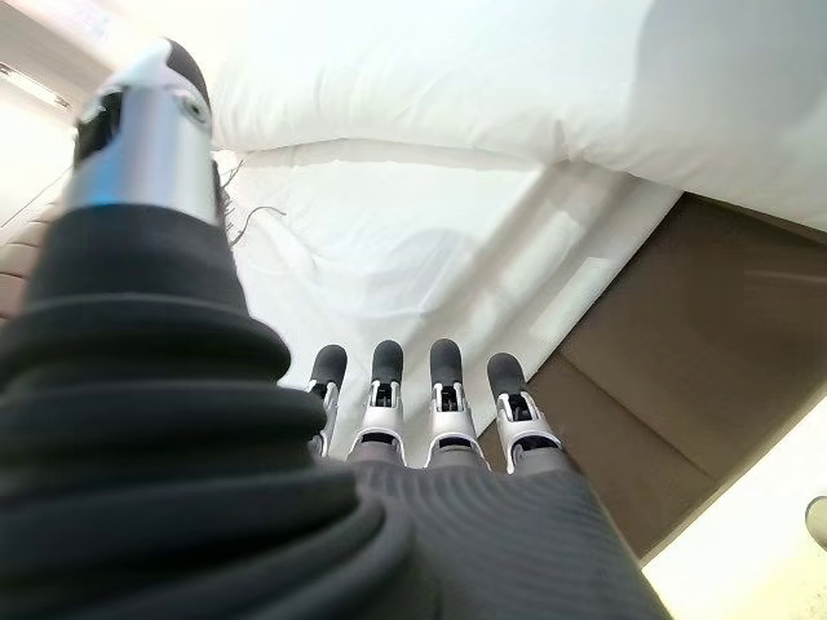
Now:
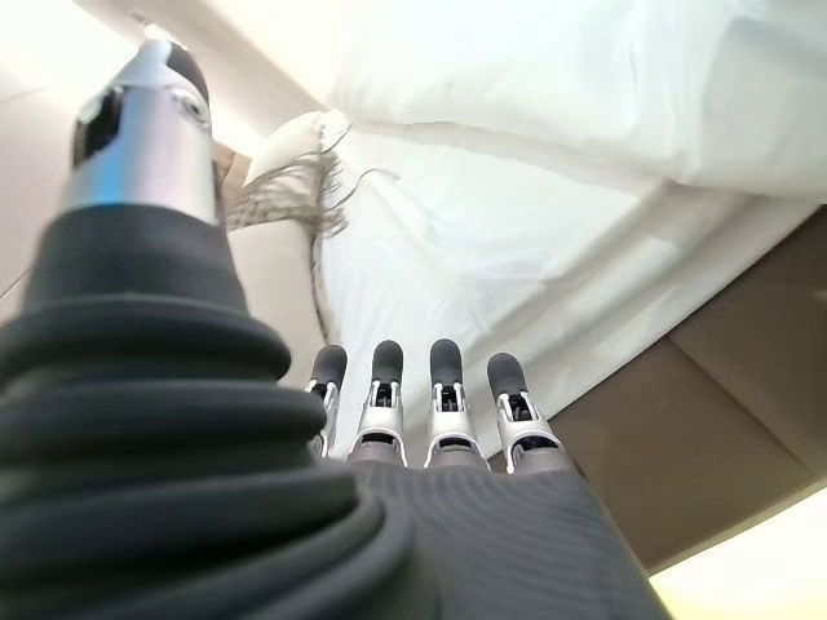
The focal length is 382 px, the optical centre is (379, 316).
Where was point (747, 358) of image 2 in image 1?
[631, 365]
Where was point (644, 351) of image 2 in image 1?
[537, 370]
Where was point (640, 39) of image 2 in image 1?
[473, 56]
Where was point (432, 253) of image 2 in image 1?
[316, 293]
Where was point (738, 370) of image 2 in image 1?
[625, 379]
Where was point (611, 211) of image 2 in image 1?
[476, 233]
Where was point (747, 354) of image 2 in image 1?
[631, 361]
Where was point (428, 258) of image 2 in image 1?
[313, 299]
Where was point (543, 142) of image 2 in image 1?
[409, 168]
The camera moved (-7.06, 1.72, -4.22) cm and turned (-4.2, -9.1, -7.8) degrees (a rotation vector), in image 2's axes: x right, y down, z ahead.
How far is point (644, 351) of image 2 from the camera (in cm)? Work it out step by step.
Match in image 1: (537, 370)
Lens distortion: small
With the camera's turn undone = (537, 370) rotated by (4.2, 9.1, 7.8) degrees = (604, 372)
Shift in x = 604 - 644 = -40 px
Pixels from centre = 604 - 379 = 225 px
Depth = (focal length * move right - pixels from centre * move ahead) / shift = (382 * (-7.06) - 225 * (-4.22)) / (-40) = (-2696.92 - (-949.5)) / (-40) = -1747.42 / (-40) = 43.7 cm
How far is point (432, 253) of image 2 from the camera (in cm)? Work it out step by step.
Match in image 1: (316, 293)
Lens distortion: small
With the camera's turn undone = (316, 293) rotated by (4.2, 9.1, 7.8) degrees = (382, 261)
Shift in x = 382 - 432 = -50 px
Pixels from centre = 382 - 379 = 3 px
Depth = (focal length * move right - pixels from centre * move ahead) / shift = (382 * (-7.06) - 3 * (-4.22)) / (-50) = (-2696.92 - (-12.66)) / (-50) = -2684.26 / (-50) = 53.7 cm
